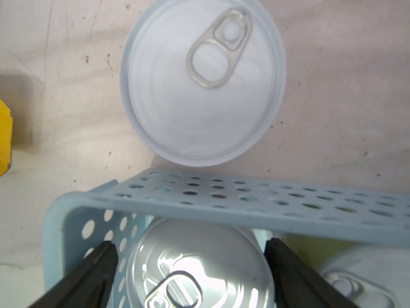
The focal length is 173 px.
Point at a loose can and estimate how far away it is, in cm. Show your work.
Pixel: (202, 80)
Endpoints: (120, 83), (284, 83)
Size in the image = 284 - 120 = 164 px
Actual size ≈ 7.6 cm
Distance = focal length · actual size / size in the image = 173 · 7.6 / 164 = 8.0 cm
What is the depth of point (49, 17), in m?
0.149
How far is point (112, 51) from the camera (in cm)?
14.4
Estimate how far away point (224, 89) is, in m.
0.079
